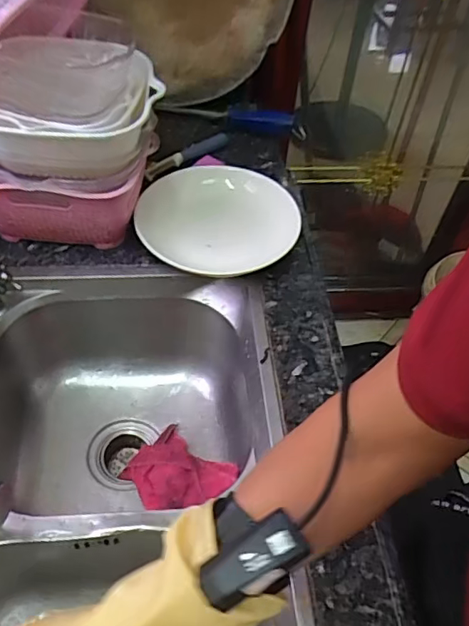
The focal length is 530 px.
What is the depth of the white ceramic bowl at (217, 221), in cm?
74.7
